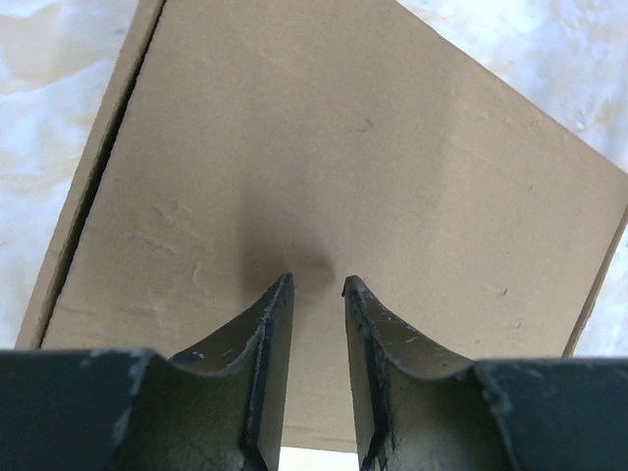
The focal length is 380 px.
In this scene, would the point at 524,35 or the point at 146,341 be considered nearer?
the point at 146,341

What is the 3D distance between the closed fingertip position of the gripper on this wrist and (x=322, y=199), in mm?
35

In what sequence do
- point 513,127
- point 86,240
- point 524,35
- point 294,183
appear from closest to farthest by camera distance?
point 86,240, point 294,183, point 513,127, point 524,35

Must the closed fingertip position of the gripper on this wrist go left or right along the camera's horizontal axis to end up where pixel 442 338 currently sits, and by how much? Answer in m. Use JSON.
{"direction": "right", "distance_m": 0.062}

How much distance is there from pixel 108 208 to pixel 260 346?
0.08 meters

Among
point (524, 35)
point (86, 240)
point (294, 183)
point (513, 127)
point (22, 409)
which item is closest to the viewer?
point (22, 409)

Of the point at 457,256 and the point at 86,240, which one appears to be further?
the point at 457,256

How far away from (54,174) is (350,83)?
129mm

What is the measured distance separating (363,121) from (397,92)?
0.067ft

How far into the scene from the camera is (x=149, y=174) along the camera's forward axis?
5.14 inches

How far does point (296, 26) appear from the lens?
141 mm

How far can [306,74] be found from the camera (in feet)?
0.48

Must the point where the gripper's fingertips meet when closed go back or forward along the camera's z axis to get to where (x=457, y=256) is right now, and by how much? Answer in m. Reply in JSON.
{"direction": "forward", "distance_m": 0.041}

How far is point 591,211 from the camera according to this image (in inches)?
8.78

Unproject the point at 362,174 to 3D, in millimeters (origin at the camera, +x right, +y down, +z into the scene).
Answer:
(18, -26, 163)

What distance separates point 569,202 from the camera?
214 mm

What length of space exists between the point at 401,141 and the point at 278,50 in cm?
6.4

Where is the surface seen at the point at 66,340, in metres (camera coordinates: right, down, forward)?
(-0.087, 0.036, 0.130)

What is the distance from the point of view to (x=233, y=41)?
0.436 ft

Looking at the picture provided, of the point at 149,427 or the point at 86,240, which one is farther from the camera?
the point at 86,240

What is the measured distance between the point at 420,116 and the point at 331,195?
55 mm

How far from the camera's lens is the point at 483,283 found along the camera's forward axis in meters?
0.20

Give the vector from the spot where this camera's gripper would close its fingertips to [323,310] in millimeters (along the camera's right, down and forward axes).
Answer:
(1, 13, 18)

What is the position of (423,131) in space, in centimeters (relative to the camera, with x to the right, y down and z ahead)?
(4.7, -4.6, 17.0)

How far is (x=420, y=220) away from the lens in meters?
0.18

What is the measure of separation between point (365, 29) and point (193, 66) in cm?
7.0

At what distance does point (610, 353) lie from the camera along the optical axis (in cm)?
33.4
